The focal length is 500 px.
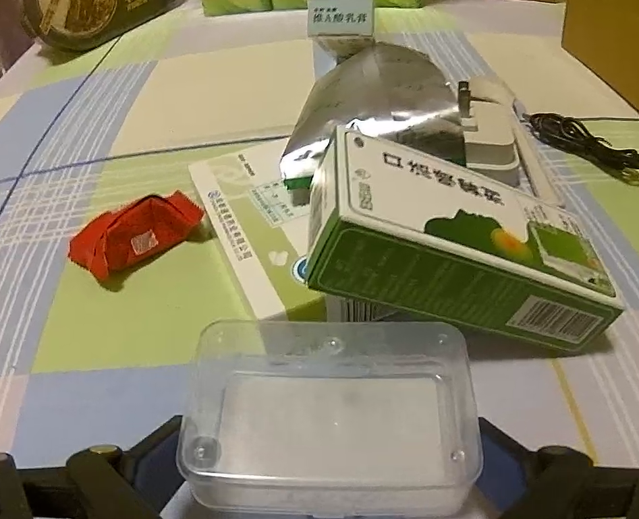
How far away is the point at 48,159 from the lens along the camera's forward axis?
323 millimetres

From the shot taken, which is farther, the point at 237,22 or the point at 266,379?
the point at 237,22

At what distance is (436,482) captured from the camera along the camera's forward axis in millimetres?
114

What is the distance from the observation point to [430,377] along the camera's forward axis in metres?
0.137

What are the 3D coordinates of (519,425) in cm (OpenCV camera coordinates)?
(7.1, 5.8, 16.1)

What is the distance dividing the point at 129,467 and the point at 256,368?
5.0cm

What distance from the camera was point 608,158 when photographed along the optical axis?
27.2cm

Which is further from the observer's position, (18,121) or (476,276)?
(18,121)

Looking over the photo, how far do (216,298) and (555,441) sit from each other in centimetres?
14.9

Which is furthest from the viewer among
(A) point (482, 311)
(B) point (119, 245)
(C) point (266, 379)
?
(B) point (119, 245)

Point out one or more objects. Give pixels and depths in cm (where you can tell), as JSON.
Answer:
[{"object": "clear plastic box", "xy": [332, 412]}, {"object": "silver pouch", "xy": [374, 102], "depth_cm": 22.4}, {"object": "red packet", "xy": [135, 233], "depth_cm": 23.0}, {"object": "white charger", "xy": [488, 142], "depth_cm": 25.0}, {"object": "black cable", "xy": [590, 140]}, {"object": "green medicine box", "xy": [447, 250], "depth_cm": 14.5}]

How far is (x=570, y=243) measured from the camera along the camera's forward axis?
0.177 meters

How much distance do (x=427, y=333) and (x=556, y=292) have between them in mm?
49

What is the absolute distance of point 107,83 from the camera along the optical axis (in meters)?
0.407

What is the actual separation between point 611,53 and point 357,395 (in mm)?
380

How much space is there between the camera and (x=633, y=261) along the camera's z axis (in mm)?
217

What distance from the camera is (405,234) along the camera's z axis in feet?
0.465

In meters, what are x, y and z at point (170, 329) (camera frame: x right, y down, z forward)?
(-0.063, 0.029, 0.204)
